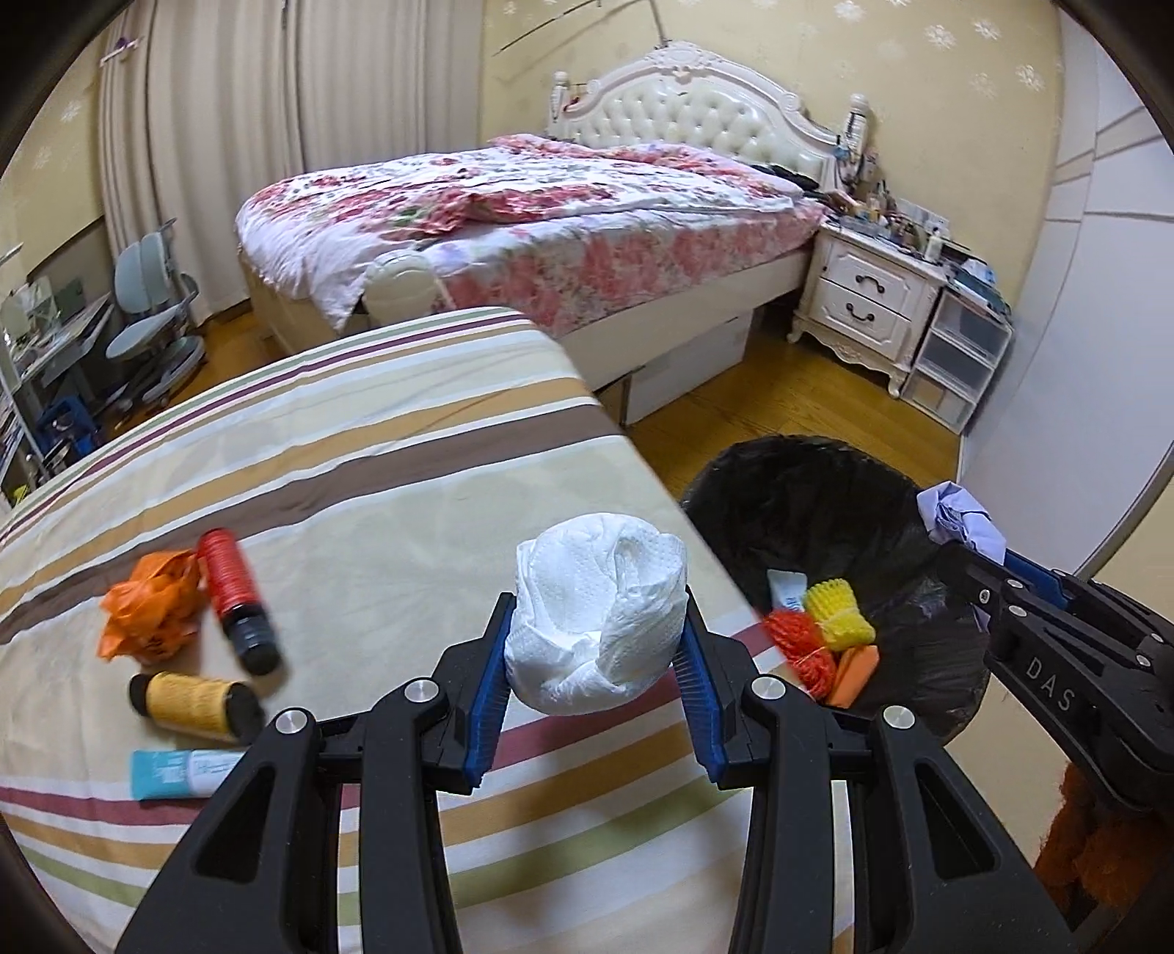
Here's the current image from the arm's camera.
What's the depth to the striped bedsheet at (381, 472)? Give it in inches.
It's about 8 inches away.

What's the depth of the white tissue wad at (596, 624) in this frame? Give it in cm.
About 9 centimetres from the camera.

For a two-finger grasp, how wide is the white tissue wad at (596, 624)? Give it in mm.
My estimate is 38 millimetres.

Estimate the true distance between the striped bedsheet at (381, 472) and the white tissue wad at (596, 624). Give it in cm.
About 16 centimetres, straight-line.

